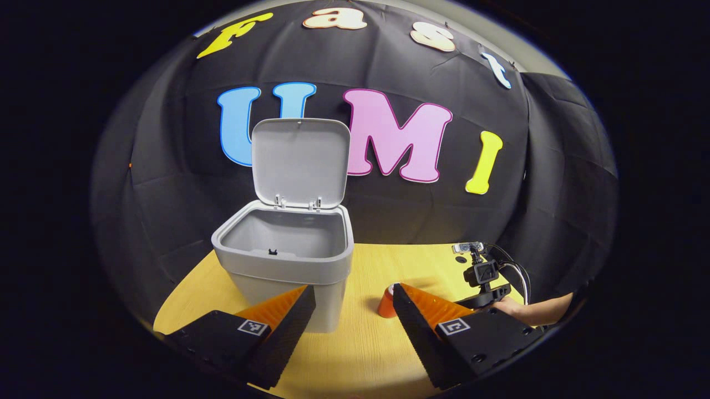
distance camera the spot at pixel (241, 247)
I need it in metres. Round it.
0.28 m
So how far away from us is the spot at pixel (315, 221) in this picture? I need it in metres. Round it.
0.38 m
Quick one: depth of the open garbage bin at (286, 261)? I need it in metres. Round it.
0.18 m
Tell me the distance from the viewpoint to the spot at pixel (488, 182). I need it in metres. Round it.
0.61 m
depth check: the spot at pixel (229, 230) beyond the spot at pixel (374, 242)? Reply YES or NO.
NO
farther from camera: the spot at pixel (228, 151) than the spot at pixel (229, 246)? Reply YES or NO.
YES
